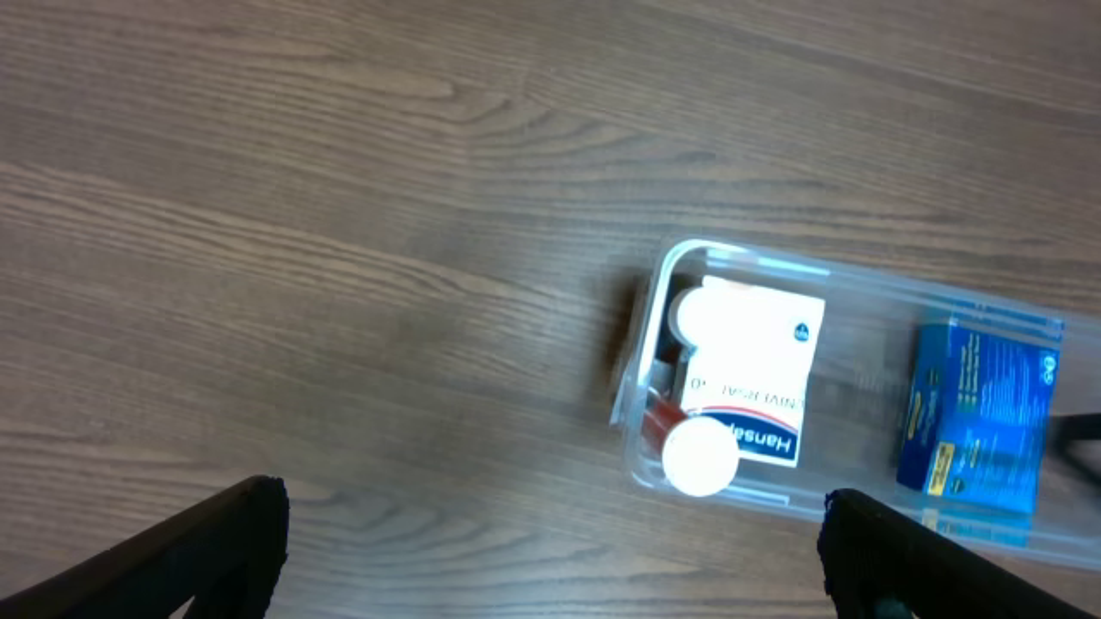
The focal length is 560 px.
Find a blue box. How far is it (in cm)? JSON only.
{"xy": [984, 375], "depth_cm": 36.1}
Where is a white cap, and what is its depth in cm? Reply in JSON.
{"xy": [701, 454], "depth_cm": 24.2}
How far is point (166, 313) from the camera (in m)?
0.36
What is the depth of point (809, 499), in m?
0.39
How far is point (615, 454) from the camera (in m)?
0.38
